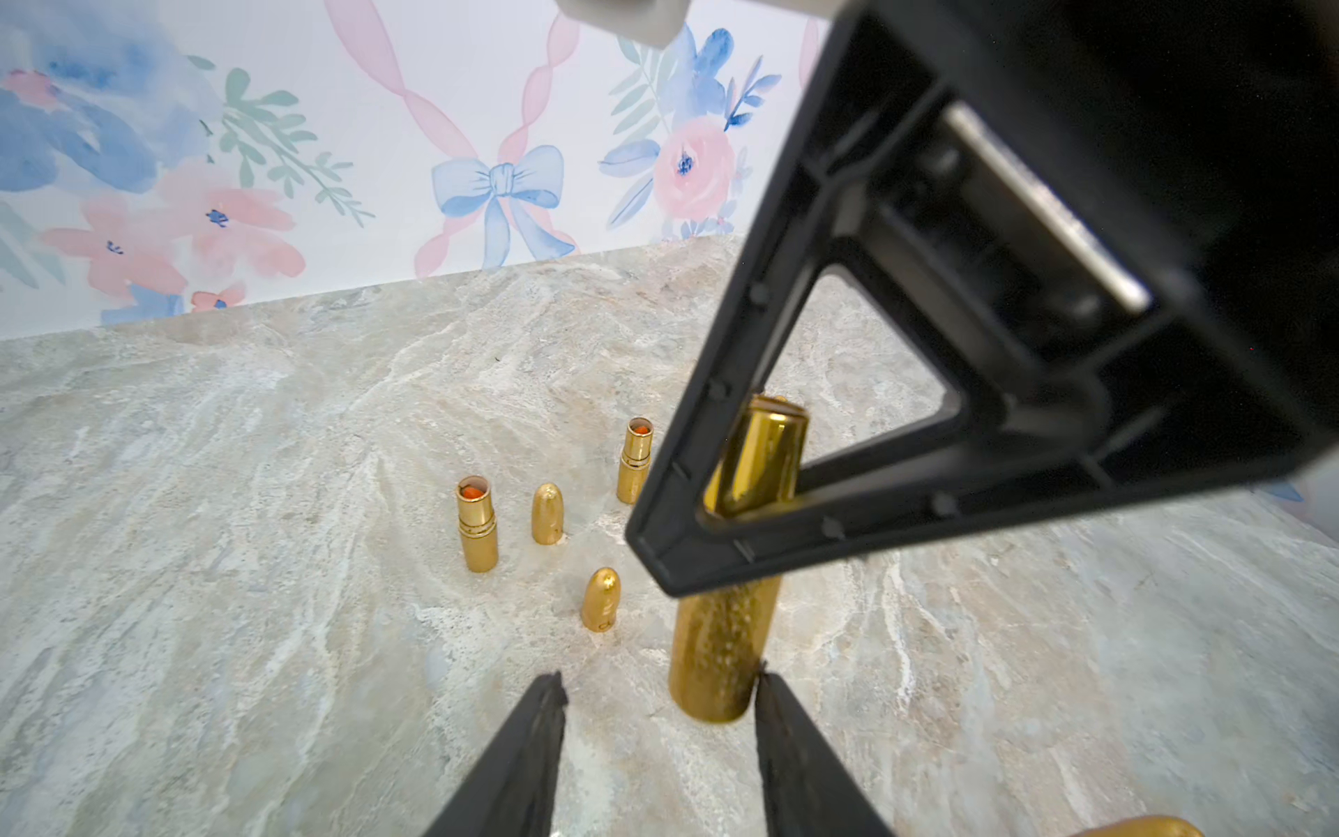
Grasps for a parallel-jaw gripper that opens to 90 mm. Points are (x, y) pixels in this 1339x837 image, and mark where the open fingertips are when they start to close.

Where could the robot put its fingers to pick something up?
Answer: [[563, 606], [636, 617]]

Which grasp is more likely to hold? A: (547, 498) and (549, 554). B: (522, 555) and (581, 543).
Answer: A

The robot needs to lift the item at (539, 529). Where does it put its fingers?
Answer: [[518, 526], [575, 515]]

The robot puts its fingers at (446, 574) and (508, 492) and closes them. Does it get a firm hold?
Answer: Yes

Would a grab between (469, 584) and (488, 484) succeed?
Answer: Yes

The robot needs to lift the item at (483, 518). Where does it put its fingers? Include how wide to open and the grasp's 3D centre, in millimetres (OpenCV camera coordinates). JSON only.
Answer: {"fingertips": [[437, 538], [515, 522]], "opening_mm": 39, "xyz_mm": [-99, 54, 254]}

